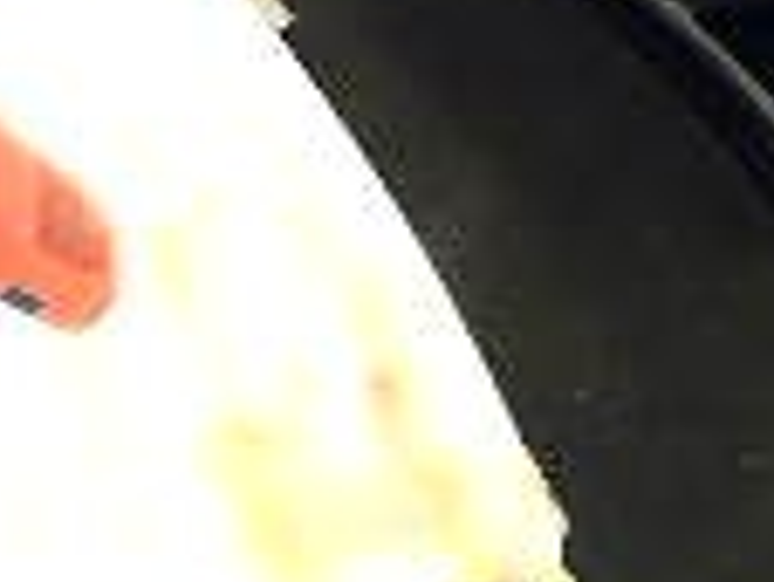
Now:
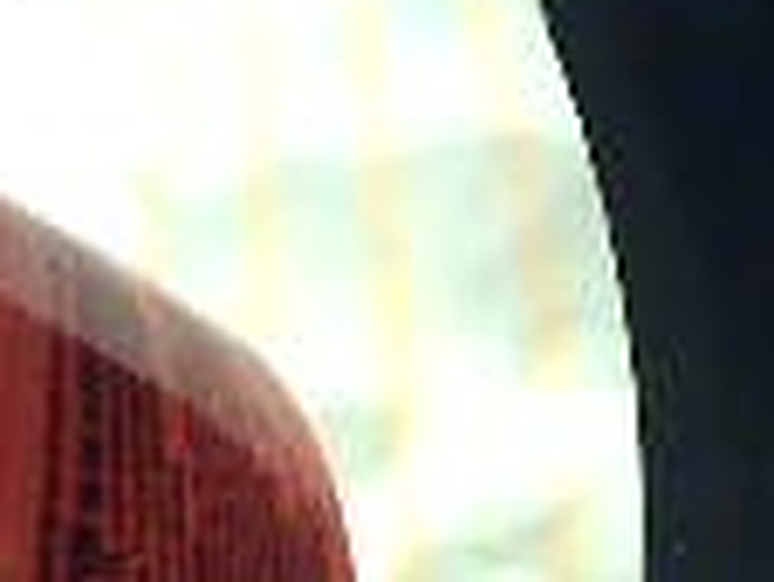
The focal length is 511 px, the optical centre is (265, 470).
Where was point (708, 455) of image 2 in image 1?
[561, 304]
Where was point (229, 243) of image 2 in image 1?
out of view
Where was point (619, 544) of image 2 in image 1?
[324, 140]
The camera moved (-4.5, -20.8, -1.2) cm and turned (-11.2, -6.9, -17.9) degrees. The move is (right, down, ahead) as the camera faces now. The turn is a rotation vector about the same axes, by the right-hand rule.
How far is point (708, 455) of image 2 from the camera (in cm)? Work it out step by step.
Match in image 1: (561, 304)
Lens distortion: too large to triangulate
Estimated depth ≈ 64.8 cm
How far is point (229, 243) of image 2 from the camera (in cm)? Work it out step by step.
Match in image 1: out of view, so can't triangulate
Estimated depth ≈ 26.6 cm
